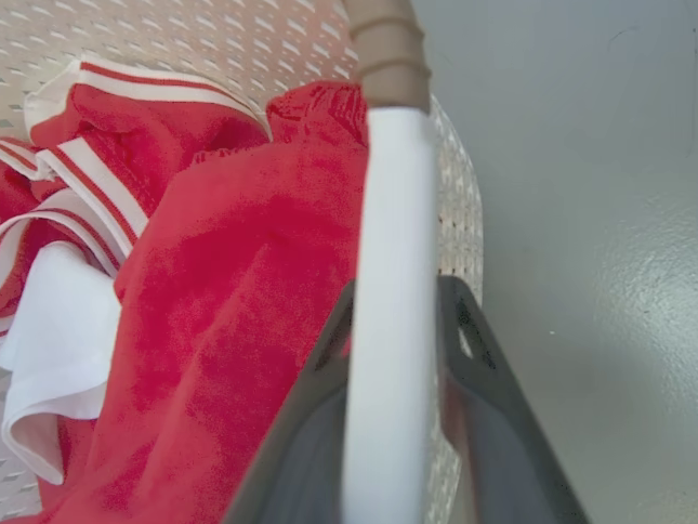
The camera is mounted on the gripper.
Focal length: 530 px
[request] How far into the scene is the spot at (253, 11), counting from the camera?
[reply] Roughly 158 mm.
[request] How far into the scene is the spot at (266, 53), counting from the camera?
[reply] Roughly 174 mm.
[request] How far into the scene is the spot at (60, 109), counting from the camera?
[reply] Roughly 204 mm.
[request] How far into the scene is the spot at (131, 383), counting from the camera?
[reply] Roughly 153 mm.
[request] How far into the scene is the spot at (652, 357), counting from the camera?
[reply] Roughly 187 mm.
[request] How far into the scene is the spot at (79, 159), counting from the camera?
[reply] Roughly 200 mm.
